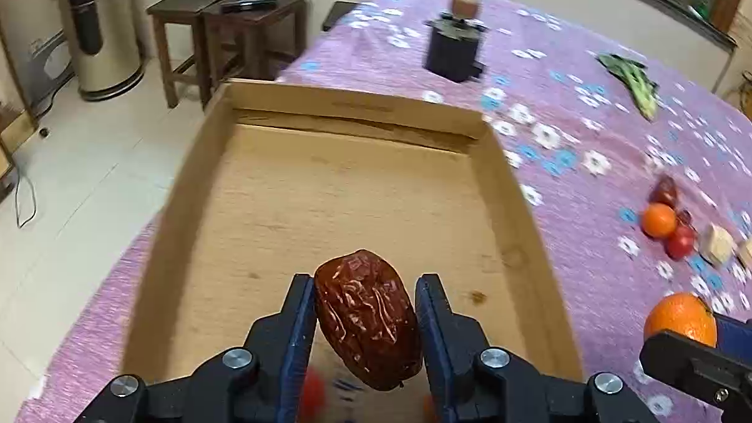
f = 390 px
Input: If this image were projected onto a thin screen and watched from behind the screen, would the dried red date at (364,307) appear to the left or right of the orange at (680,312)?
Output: right
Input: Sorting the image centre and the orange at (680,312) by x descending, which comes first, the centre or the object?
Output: the object
